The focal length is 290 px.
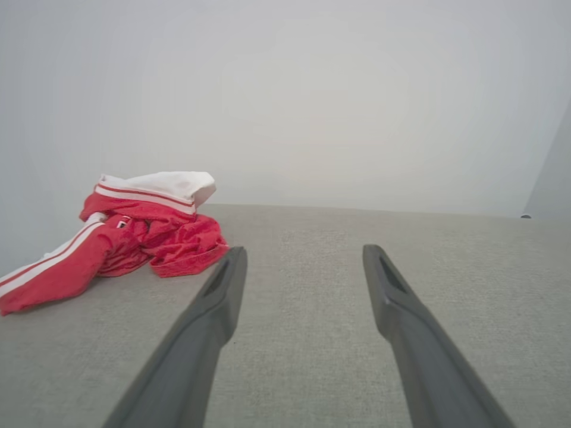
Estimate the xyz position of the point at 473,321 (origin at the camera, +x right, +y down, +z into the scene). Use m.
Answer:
(0.184, 0.105, 0.261)

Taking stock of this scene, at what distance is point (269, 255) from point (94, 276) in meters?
0.208

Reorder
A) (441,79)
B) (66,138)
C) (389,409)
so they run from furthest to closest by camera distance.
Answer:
1. (66,138)
2. (441,79)
3. (389,409)

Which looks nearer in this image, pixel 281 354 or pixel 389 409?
pixel 389 409

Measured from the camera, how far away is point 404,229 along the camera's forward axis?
422 millimetres

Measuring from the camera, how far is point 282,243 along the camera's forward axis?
39.5 centimetres

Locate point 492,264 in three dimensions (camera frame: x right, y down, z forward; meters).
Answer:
(0.260, 0.063, 0.336)

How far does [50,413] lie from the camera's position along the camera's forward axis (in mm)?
216

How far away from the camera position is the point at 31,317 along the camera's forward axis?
30.6 cm

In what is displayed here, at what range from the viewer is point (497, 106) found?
1.934 feet

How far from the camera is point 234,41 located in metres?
0.576

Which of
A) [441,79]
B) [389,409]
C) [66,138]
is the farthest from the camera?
[66,138]

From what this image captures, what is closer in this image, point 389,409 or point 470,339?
point 389,409

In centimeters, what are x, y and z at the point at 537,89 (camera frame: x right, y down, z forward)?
(54.0, -27.0, 56.8)

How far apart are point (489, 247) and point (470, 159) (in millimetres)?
359

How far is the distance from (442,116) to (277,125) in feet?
1.176

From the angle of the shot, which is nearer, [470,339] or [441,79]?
[470,339]

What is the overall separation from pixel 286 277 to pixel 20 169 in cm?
75.4

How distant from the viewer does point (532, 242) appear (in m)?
0.380

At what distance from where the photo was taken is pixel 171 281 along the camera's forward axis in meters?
0.335

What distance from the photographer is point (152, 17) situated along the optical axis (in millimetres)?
567

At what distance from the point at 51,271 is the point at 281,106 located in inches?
19.06

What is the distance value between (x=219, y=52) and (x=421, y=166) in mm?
497
